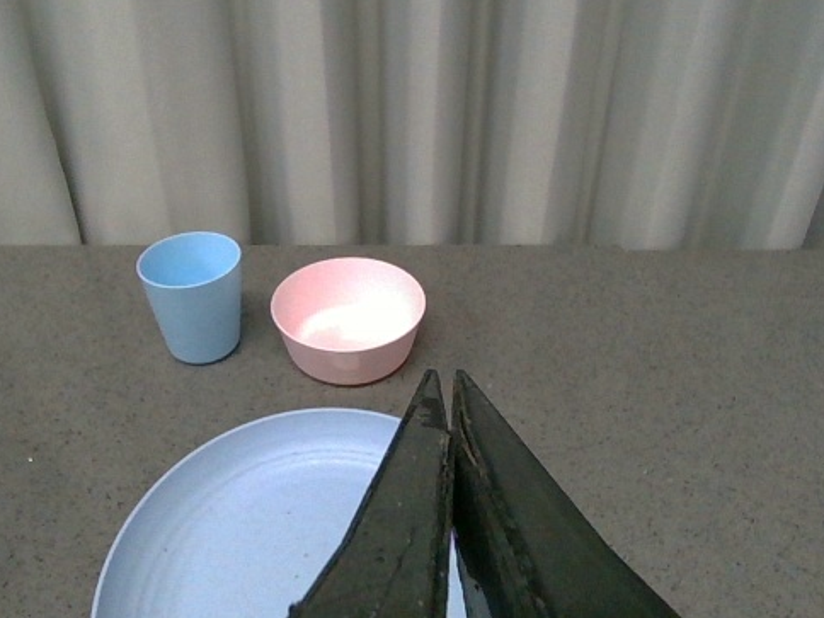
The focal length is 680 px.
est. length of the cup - 10.4cm
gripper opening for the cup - 6.8cm
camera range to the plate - 38.9cm
